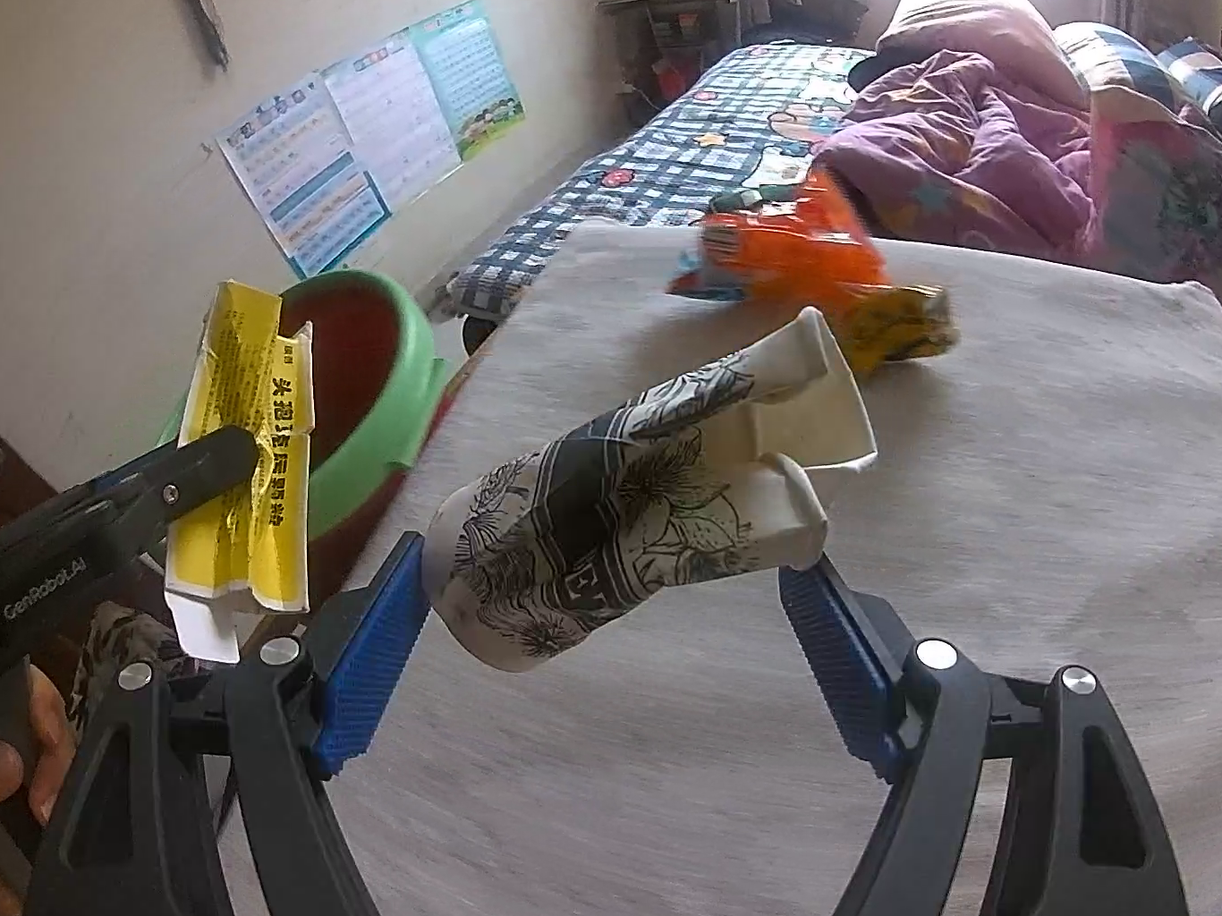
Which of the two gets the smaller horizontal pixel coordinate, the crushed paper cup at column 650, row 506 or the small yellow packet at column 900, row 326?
the crushed paper cup

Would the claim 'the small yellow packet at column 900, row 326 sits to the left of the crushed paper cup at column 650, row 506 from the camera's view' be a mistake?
yes

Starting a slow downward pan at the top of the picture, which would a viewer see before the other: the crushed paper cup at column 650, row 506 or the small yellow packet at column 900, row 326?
the small yellow packet

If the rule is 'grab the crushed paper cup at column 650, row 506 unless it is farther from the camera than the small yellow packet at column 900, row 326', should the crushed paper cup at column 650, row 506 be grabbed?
yes

